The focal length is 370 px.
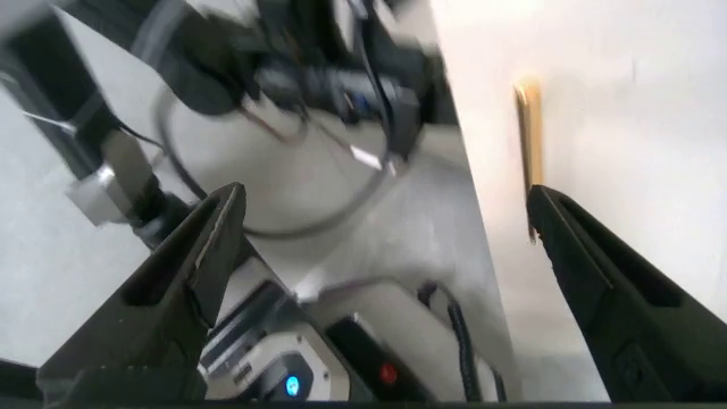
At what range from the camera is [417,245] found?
1.01 metres

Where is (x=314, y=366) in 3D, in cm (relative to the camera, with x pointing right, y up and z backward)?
(-6.0, -20.3, -46.4)

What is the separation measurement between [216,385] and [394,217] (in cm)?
68.9

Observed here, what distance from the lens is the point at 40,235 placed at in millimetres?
678

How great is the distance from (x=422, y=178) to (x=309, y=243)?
387mm

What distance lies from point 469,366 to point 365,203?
23.80 inches

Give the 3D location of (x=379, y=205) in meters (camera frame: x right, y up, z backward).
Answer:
(0.054, -0.004, -1.136)

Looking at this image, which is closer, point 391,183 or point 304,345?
point 304,345

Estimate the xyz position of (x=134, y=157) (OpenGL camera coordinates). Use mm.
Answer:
(-320, 65, -521)

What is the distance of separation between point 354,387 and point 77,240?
0.62m

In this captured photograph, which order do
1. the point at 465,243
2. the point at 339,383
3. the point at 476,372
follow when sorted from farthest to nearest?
the point at 465,243
the point at 476,372
the point at 339,383

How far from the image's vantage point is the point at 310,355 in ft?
1.55

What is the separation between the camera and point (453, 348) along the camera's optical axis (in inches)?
26.47

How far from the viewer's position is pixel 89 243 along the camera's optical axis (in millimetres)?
726

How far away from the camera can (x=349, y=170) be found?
1.05 metres

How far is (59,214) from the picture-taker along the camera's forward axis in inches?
26.74

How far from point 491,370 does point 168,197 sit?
0.62 meters

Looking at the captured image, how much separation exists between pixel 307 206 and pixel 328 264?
21.3 cm

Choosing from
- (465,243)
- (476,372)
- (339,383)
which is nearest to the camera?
(339,383)

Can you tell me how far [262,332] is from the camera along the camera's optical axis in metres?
0.54

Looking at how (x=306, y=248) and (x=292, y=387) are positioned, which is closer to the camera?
(x=292, y=387)

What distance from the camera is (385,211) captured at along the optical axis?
1.11 meters

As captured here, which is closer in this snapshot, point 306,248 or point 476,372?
point 476,372
